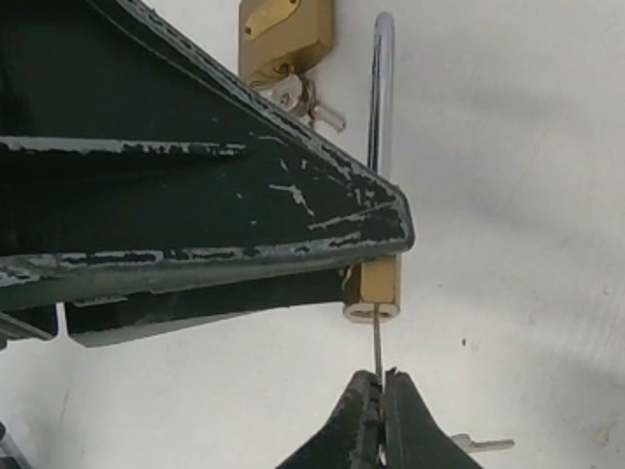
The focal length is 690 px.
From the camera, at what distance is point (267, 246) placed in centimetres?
13.2

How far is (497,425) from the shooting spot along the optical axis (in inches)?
8.32

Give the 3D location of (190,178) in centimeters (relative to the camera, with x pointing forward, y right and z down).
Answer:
(13.7, -2.3, -1.0)

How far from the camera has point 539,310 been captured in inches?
8.19

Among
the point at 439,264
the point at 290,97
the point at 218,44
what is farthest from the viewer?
the point at 218,44

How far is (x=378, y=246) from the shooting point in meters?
0.137

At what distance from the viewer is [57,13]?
0.467 ft

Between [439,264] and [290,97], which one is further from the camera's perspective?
[290,97]

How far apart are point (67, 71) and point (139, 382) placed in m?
0.278

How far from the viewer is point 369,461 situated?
9.4 centimetres

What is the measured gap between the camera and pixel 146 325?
0.540 ft

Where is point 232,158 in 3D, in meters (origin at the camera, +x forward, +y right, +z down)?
(0.139, -0.015, -0.014)

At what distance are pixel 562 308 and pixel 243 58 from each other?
0.200 meters

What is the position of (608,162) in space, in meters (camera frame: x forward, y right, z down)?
(0.200, 0.089, -0.022)

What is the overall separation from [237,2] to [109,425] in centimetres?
24.8

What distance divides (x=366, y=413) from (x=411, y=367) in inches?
5.25

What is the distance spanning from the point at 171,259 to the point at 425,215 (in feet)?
0.475

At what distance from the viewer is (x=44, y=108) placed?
137mm

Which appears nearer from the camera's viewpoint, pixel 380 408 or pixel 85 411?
pixel 380 408

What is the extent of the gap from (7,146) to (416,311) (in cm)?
15.9

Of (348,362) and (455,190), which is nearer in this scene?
(455,190)

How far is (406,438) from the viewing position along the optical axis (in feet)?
0.328

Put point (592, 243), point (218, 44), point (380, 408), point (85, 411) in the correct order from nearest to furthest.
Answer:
1. point (380, 408)
2. point (592, 243)
3. point (218, 44)
4. point (85, 411)
